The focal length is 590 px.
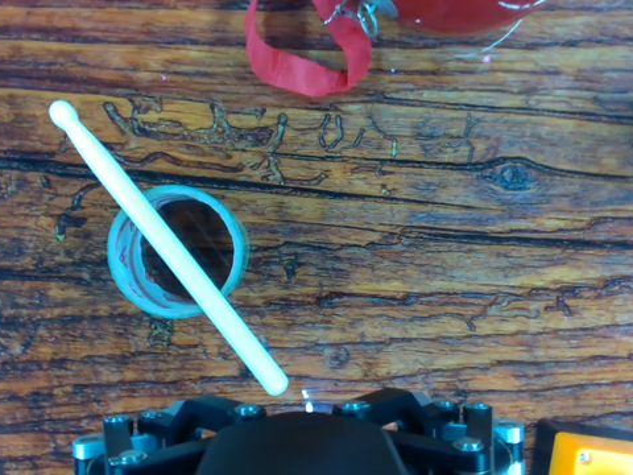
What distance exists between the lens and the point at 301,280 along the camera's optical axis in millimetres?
436

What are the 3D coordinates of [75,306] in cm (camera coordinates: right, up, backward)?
(-17.5, -5.0, -42.9)

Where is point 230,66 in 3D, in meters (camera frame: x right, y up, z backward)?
(-0.063, 0.124, -0.433)

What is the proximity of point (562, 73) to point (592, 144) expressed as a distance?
0.185 feet

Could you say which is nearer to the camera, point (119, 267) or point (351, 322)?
point (119, 267)

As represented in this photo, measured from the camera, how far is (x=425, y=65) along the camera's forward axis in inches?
17.24

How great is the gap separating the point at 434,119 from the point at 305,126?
0.310 feet

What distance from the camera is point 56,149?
42.8 centimetres

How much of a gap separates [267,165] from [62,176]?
0.15 meters

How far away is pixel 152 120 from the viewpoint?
0.43 meters

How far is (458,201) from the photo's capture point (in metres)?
0.44

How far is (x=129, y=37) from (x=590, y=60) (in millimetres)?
334

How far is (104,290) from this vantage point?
43.0 cm

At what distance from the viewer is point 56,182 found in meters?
0.43

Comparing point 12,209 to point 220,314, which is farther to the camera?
point 12,209

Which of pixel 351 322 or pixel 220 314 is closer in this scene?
pixel 220 314

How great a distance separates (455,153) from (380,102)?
67mm

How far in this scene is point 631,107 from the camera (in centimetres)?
44.3

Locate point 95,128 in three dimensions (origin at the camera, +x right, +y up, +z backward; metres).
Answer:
(-0.159, 0.078, -0.429)

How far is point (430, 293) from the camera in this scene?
44.0 cm

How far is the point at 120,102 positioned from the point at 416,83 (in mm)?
214
